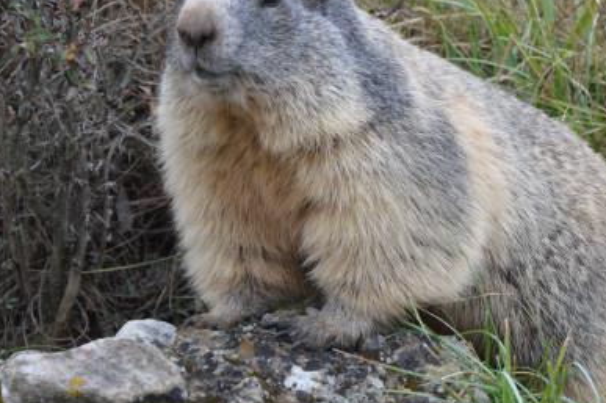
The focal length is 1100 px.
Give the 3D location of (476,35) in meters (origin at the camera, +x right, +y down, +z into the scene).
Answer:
(0.91, -0.86, 5.65)

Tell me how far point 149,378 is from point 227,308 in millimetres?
763

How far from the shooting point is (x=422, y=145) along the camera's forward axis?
12.8 feet

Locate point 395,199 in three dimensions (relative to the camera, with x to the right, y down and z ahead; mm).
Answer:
(321, -6, 3794)

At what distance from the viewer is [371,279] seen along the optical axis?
3.80 m

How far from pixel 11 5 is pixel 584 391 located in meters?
2.75

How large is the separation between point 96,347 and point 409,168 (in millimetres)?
1244

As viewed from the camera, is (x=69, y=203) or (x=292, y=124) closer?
(x=292, y=124)

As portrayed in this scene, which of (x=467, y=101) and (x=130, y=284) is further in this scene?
(x=130, y=284)

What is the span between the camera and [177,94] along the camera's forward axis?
3.86 metres

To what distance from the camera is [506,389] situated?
3.41 m

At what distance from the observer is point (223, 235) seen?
158 inches

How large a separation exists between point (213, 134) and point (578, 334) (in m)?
1.70

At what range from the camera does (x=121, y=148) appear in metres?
5.14

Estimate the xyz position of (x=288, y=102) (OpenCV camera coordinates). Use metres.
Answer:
(-0.05, -0.33, 3.66)

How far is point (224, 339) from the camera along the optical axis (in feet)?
12.3

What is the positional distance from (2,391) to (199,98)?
115 centimetres

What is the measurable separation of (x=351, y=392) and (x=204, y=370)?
0.48m

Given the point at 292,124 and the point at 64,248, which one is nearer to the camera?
the point at 292,124

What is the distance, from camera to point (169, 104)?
3.92 meters

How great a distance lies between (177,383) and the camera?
3360 millimetres
